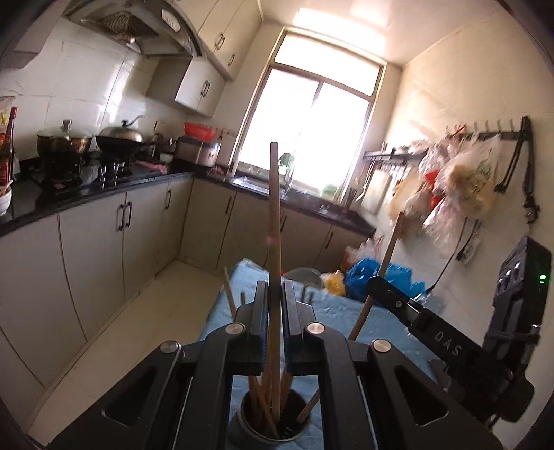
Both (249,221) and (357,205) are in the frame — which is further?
(357,205)

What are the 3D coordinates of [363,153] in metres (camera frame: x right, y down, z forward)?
(0.849, -0.750, 1.827)

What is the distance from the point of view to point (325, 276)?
102.1 centimetres

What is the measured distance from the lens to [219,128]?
6.106 ft

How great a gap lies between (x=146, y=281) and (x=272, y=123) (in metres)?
1.79

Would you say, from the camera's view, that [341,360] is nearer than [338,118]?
Yes

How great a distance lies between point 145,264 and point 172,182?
1.781ft

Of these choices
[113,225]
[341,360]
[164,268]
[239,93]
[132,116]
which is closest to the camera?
[341,360]

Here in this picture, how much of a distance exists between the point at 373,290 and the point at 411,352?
54.3cm

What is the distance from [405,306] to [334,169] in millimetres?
2052

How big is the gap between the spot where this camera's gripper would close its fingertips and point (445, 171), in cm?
82.4

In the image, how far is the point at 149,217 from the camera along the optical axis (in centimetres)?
105.1

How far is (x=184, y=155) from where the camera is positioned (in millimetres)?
1416

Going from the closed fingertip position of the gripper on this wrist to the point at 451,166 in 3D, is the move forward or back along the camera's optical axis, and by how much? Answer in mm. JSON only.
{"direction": "forward", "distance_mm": 415}

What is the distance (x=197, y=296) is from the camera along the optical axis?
138.0cm

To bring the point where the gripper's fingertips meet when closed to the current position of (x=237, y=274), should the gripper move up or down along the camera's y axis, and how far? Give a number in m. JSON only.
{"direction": "down", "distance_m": 0.083}

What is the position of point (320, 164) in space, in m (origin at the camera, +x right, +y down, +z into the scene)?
(0.448, -0.660, 1.997)

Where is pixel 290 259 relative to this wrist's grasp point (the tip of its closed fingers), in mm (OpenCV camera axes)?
(115, 176, 1492)

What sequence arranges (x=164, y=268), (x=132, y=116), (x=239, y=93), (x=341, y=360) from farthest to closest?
(x=239, y=93)
(x=164, y=268)
(x=132, y=116)
(x=341, y=360)

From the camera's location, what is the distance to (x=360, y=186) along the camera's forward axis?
5.956 ft

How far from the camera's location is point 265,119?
1.92 meters

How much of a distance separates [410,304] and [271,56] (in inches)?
95.63

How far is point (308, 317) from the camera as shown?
8.8 centimetres

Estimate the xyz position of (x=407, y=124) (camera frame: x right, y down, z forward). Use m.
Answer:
(1.083, -0.887, 1.341)

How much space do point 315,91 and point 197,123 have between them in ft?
4.03

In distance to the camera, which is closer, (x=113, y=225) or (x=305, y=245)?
(x=113, y=225)

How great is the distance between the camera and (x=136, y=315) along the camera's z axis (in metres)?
1.00
